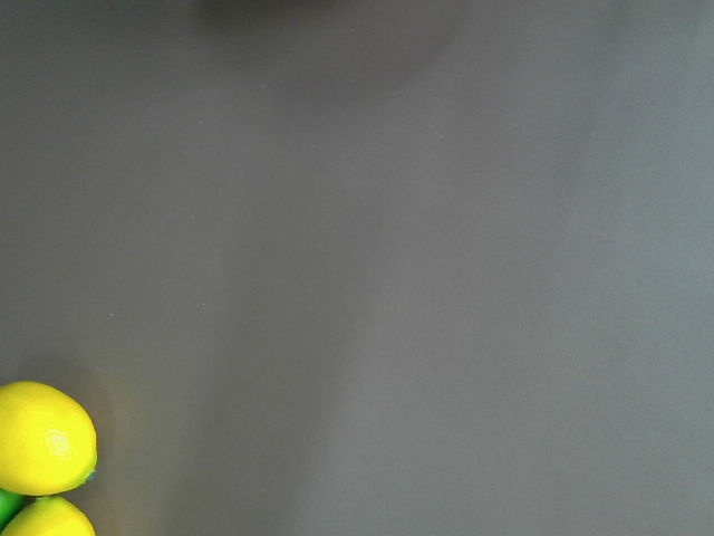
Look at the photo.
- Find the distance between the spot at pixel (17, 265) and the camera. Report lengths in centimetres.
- 39 centimetres
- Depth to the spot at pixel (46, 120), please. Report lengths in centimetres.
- 40 centimetres
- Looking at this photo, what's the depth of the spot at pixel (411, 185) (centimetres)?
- 36 centimetres
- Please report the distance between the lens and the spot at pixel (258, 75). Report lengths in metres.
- 0.38 metres
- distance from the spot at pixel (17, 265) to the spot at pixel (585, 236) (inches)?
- 16 inches
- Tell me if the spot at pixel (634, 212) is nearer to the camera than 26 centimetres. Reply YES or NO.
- NO
